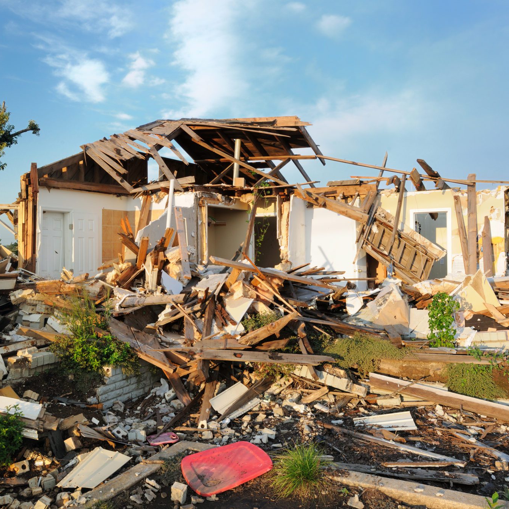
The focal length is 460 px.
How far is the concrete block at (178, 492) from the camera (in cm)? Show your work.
Edge pixels: (179, 482), (179, 503)
Physical span ≈ 20.4 cm
Apparent span = 503 - 482 = 21 px
Depth = focal length × physical span / apparent span = 460 × 20.4 / 21 = 446.9 cm
